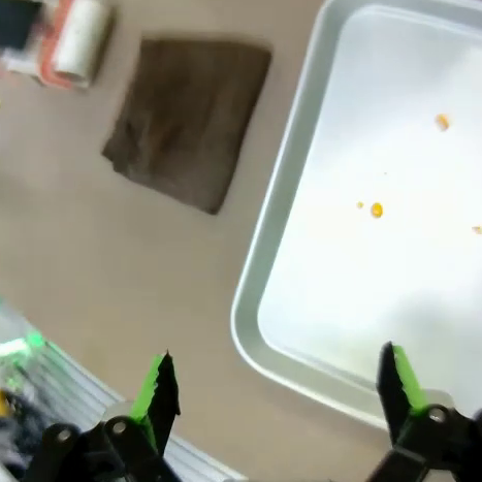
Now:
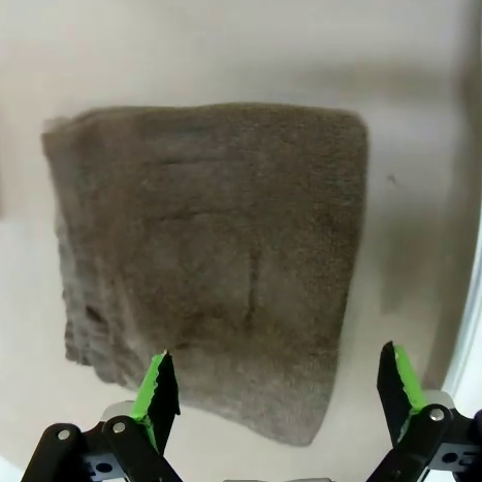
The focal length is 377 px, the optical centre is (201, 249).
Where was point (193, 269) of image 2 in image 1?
[184, 104]
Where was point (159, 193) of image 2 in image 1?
[182, 71]
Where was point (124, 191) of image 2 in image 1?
[168, 69]
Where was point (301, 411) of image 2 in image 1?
[211, 189]
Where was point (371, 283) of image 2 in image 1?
[257, 118]
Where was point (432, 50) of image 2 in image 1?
[305, 30]
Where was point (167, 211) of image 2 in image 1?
[183, 79]
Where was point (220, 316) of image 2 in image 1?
[188, 127]
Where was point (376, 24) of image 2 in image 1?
[285, 20]
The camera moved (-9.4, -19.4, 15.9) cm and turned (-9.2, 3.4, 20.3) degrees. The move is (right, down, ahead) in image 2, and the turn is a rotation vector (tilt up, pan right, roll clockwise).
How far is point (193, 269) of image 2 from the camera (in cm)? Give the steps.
In image 1: (184, 104)
Lens distortion: too large to triangulate
Estimated depth: about 17.6 cm
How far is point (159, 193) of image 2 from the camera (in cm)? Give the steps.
In image 1: (182, 71)
Lens distortion: too large to triangulate
Estimated depth: about 17.1 cm
